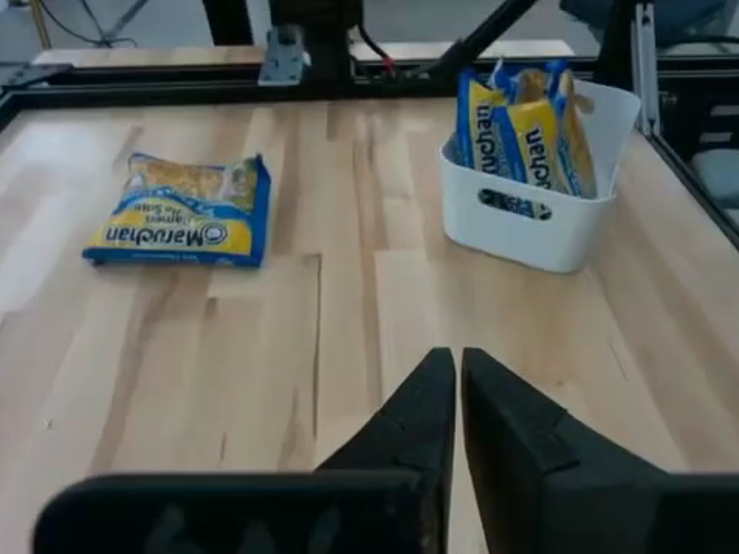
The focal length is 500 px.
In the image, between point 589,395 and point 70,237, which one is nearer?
point 589,395

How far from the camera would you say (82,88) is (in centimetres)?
62.0

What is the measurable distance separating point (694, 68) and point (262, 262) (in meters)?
0.62

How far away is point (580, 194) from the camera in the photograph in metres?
0.38

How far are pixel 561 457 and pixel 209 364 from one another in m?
0.32

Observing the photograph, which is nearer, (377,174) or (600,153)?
(600,153)

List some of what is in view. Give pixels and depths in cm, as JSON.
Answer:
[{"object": "blue noodle packet", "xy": [178, 211], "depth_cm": 42.1}, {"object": "white tub", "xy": [541, 194], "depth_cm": 35.3}]

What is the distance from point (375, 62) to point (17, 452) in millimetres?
552

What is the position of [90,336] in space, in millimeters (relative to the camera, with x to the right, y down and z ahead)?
(-198, 43, 374)

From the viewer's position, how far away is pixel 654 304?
37.1 cm

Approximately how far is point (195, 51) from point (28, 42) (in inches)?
118.03

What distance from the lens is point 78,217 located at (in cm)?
47.4

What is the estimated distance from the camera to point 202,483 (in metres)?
0.04

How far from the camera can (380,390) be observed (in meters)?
0.33

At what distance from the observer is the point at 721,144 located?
673 mm

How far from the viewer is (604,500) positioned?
0.04 m

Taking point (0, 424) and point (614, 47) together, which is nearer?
point (0, 424)

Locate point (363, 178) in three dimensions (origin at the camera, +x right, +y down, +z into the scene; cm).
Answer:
(-0.5, -9.8, 50.3)
